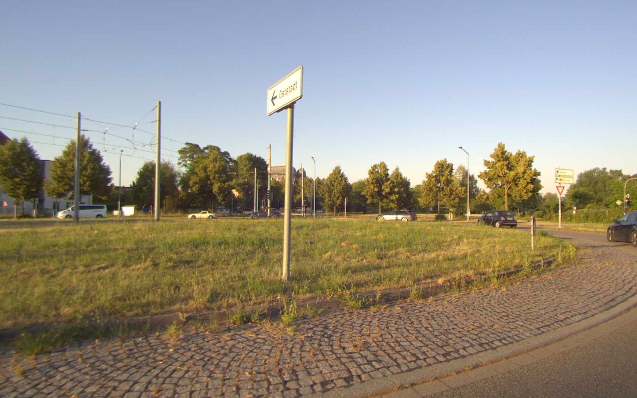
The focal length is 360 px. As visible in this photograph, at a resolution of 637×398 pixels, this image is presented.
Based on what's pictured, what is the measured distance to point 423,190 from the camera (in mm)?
56017

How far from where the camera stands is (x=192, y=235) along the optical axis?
430 inches

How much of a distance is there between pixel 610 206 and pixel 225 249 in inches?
2260

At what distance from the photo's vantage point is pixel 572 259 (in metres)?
8.96

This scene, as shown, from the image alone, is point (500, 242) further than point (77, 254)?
Yes

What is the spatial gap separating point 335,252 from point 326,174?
6645 cm

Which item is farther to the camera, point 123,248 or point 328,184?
point 328,184

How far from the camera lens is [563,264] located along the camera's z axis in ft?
26.8

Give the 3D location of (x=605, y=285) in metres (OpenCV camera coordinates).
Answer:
(5.01, 1.45, 6.17)

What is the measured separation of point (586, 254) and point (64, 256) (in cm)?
1292

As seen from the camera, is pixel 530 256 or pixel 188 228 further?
pixel 188 228

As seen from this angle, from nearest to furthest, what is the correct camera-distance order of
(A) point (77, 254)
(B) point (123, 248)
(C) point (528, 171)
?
1. (A) point (77, 254)
2. (B) point (123, 248)
3. (C) point (528, 171)

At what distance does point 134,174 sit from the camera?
73914 mm

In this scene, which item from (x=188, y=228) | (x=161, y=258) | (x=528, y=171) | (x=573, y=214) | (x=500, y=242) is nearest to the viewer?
(x=161, y=258)

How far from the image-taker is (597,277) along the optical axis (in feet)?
22.4

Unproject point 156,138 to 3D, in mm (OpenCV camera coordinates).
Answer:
(-11667, -4184, 26375)

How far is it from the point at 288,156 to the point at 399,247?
15.7 ft

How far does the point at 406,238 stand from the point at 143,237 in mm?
8008

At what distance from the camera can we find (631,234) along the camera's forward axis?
14.8 m

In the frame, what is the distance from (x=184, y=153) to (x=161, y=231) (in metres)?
64.8

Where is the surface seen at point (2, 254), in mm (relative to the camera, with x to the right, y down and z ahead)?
(-6344, 1064, 7426)

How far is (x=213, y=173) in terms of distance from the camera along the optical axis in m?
66.6

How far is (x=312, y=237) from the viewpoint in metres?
11.3
